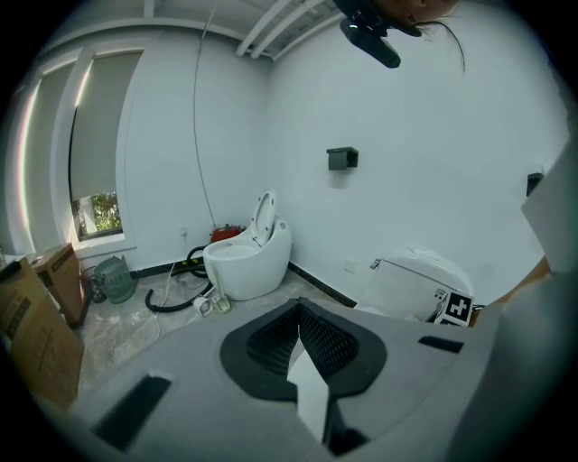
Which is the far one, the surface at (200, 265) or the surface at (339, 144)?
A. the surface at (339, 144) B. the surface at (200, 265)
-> B
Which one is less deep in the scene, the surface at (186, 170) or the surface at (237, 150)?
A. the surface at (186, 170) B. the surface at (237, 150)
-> A
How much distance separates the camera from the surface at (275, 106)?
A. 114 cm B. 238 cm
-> A
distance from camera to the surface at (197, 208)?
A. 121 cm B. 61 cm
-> A
